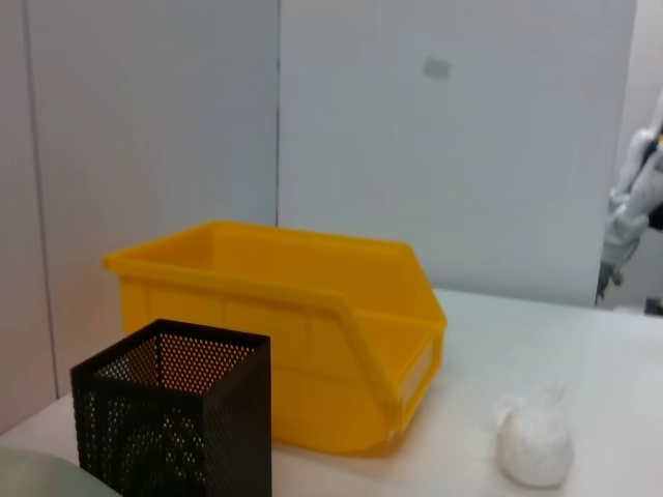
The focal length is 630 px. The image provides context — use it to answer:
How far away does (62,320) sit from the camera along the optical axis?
1.577 feet

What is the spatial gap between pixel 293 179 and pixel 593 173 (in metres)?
0.35

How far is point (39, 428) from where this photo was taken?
1.477 feet

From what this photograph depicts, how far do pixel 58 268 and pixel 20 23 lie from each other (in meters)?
0.17

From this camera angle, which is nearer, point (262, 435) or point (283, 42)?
point (262, 435)

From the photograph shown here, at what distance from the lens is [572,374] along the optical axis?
1.823ft

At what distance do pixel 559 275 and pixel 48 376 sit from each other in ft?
1.82

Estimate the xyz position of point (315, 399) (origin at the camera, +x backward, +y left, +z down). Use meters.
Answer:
(-0.407, 0.006, 0.095)

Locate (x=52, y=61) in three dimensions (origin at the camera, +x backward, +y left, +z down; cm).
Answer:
(-44.7, 19.1, -13.4)

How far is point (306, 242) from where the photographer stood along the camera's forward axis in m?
0.52

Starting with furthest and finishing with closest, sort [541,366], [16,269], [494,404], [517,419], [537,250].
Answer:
[537,250]
[541,366]
[494,404]
[16,269]
[517,419]

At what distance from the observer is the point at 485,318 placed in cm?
68.7

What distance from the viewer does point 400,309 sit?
0.50 metres

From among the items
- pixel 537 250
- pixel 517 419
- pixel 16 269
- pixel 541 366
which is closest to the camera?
pixel 517 419

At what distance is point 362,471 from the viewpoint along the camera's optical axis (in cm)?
40.7

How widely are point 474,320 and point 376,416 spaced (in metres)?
0.32

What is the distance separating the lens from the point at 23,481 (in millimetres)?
312

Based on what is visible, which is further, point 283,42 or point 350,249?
point 283,42

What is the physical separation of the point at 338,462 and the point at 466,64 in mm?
494

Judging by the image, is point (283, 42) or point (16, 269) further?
point (283, 42)

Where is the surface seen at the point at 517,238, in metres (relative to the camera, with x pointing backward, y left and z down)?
(-0.751, -0.229, -0.015)

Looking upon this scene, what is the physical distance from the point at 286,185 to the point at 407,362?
441 mm

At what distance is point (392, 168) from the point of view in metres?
0.78
